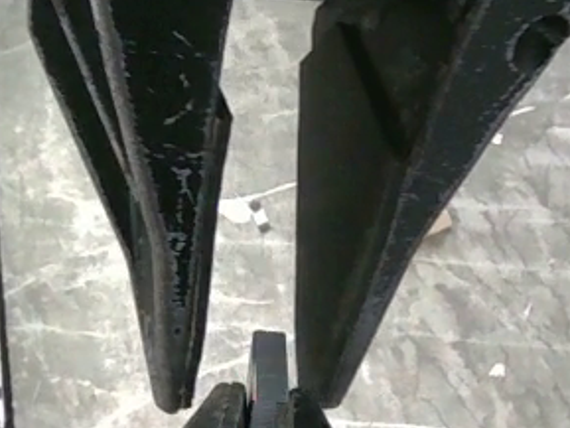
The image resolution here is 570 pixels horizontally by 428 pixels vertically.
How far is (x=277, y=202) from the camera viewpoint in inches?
16.43

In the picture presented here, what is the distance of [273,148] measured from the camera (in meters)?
0.431

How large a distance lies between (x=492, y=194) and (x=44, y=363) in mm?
227

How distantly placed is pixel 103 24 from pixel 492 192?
308mm

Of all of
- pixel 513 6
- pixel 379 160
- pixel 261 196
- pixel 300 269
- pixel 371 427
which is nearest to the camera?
pixel 513 6

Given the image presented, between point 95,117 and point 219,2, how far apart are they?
5.8 cm

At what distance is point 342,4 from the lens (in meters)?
0.153

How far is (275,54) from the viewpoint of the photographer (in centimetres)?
45.6

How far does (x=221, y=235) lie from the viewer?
16.43 inches

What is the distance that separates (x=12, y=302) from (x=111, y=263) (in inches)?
2.18

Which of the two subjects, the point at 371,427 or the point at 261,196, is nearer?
the point at 371,427

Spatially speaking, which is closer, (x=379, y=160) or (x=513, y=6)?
(x=513, y=6)

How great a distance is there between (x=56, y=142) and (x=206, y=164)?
14.43 inches

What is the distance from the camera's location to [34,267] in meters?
0.438

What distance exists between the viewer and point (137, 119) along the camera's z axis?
0.114 meters

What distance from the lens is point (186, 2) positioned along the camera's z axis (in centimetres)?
10.4

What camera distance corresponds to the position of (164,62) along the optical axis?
10.9 centimetres

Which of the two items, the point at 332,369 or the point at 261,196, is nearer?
the point at 332,369

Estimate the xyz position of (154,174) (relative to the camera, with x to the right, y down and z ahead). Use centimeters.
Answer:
(-1.8, -0.5, 12.0)

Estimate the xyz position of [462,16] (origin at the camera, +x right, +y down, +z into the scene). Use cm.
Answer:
(2.3, -2.6, 11.6)

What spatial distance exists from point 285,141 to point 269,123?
0.046 ft

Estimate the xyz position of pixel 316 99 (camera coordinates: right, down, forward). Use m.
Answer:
(0.006, -0.021, 0.160)

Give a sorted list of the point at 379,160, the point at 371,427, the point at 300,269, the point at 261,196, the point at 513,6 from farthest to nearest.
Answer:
1. the point at 261,196
2. the point at 371,427
3. the point at 300,269
4. the point at 379,160
5. the point at 513,6
